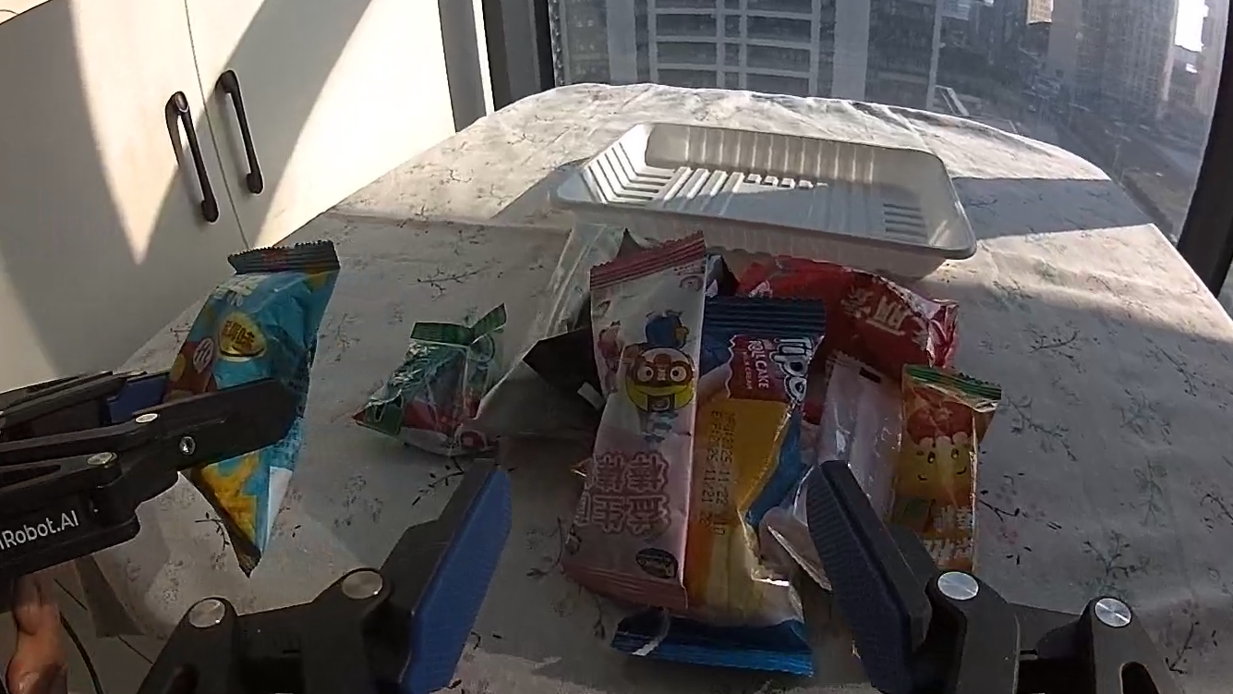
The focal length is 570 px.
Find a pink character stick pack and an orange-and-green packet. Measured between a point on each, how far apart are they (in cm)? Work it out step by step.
Pink character stick pack: pixel (647, 417), depth ≈ 17.2 cm
Orange-and-green packet: pixel (943, 463), depth ≈ 18.5 cm
Offset in the image plane ≈ 10.9 cm
Depth offset = 18.5 − 17.2 = 1.3 cm
Total distance = √(offset in the image plane² + depth offset²) = √(10.9² + 1.3²) = 11.0 cm
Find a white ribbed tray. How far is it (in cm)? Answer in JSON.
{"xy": [767, 195], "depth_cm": 44.1}
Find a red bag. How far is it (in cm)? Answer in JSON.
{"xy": [869, 315], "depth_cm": 24.3}
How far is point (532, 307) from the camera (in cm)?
32.0
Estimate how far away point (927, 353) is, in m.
0.226
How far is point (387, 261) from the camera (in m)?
0.376
